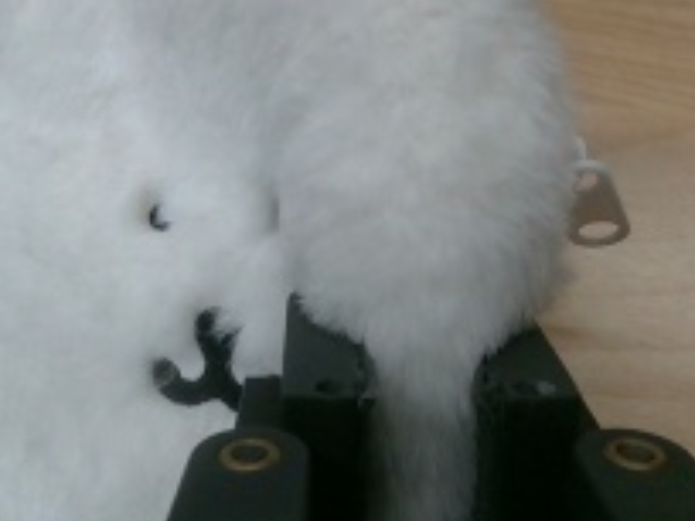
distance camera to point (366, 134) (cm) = 9
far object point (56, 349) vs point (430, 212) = point (56, 349)
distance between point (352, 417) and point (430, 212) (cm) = 2
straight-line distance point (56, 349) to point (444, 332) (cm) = 6
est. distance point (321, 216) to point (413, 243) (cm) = 1
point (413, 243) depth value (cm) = 8
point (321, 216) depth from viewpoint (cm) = 8
